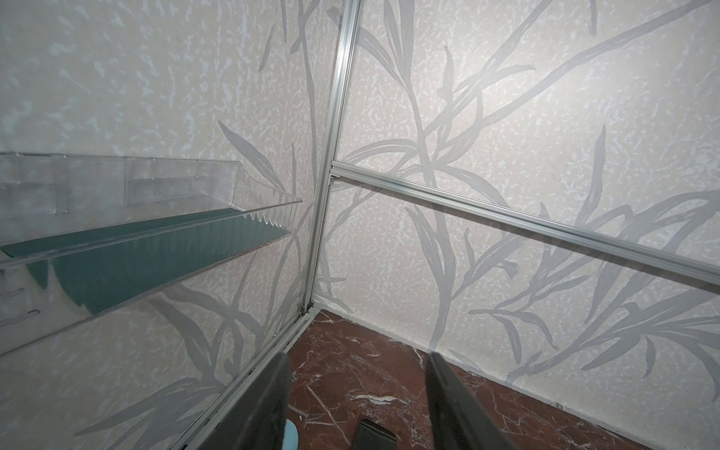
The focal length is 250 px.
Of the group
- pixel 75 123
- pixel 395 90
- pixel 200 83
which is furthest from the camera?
pixel 395 90

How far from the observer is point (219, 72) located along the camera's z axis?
0.33m

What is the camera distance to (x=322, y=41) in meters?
0.52

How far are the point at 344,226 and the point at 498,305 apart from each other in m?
0.44

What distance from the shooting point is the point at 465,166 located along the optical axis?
59.0 centimetres

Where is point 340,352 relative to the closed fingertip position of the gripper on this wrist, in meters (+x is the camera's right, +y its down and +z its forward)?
(-0.043, 0.241, 0.514)

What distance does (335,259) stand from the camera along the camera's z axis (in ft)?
2.44

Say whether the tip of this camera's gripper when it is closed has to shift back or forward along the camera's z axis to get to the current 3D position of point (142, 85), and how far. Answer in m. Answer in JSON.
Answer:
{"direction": "forward", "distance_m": 0.155}

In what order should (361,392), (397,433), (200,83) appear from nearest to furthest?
(200,83) < (397,433) < (361,392)

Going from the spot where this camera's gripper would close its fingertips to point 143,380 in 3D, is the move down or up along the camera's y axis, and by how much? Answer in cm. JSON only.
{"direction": "down", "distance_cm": 14.8}

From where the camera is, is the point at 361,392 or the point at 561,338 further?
the point at 561,338

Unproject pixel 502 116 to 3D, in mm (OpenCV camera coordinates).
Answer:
(314, -220, 548)

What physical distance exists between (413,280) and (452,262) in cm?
11.1

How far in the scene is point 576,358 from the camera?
0.61 metres

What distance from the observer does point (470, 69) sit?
547 millimetres

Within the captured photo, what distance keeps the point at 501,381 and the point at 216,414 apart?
26.39 inches

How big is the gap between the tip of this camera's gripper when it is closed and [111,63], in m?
0.31

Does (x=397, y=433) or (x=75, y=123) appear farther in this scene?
(x=397, y=433)

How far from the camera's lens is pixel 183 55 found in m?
0.28

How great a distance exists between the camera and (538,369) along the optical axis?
0.64 meters

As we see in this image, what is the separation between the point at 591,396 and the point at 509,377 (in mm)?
180

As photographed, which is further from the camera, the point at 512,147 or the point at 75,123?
the point at 512,147

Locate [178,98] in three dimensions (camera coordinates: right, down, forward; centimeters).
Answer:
(-20.4, -13.4, 28.6)

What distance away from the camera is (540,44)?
1.653 feet

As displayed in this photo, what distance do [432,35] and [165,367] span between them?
76.0cm

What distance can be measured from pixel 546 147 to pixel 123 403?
0.82m

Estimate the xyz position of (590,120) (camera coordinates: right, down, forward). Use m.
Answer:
(0.469, -0.195, 0.507)
